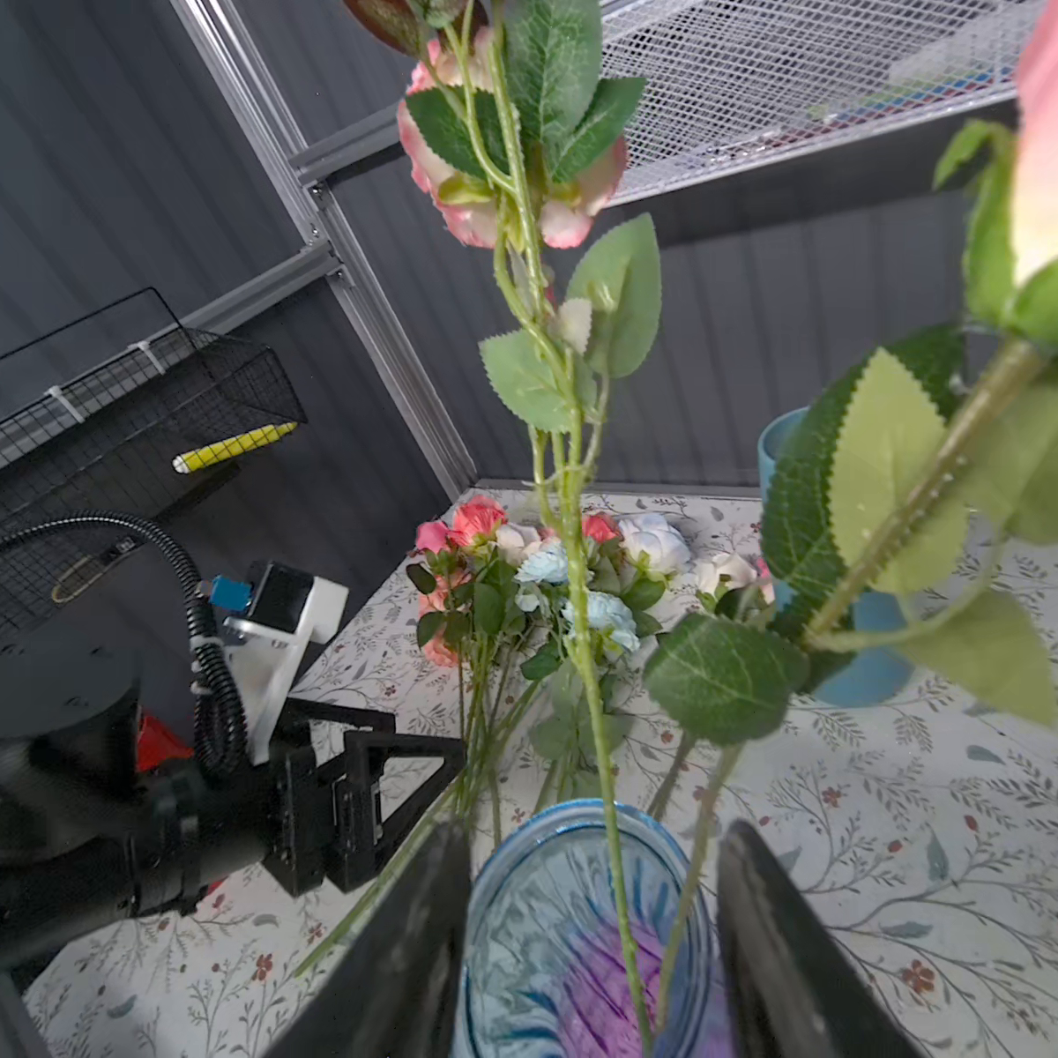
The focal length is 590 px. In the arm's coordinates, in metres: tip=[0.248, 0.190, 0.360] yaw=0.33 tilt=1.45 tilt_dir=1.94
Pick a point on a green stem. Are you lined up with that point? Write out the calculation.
Green stem: pixel (1015, 365)
Where the gripper would land if lowered vertically: below the image
Offset right in the image ≈ 0.091 m
Offset up in the image ≈ 0.049 m
Image right, in the arm's axes = (cos(yaw), sin(yaw)) = (cos(0.33), sin(0.33)) = (0.946, 0.324)
Image up, in the arm's axes = (-sin(yaw), cos(yaw)) = (-0.324, 0.946)
Move = offset right × image right + offset up × image up = 0.091 × (0.946, 0.324) + 0.049 × (-0.324, 0.946) = (0.070, 0.076) m
Target = tip + move = (0.248, 0.190) + (0.070, 0.076) = (0.318, 0.266) m
Length of the move = √(0.070² + 0.076²) = 0.103 m
Lined up (within 0.02 m)? 0.103 ≥ 0.02, so no
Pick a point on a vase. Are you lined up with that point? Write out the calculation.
Vase: pixel (874, 685)
Where the gripper would land if lowered vertically: below the image
Offset right in the image ≈ 0.121 m
Offset up in the image ≈ 0.255 m
Image right, in the arm's axes = (cos(yaw), sin(yaw)) = (cos(0.33), sin(0.33)) = (0.946, 0.324)
Image up, in the arm's axes = (-sin(yaw), cos(yaw)) = (-0.324, 0.946)
Move = offset right × image right + offset up × image up = 0.121 × (0.946, 0.324) + 0.255 × (-0.324, 0.946) = (0.032, 0.280) m
Target = tip + move = (0.248, 0.190) + (0.032, 0.280) = (0.280, 0.470) m
Length of the move = √(0.032² + 0.280²) = 0.282 m
Lined up (within 0.02 m)? 0.282 ≥ 0.02, so no
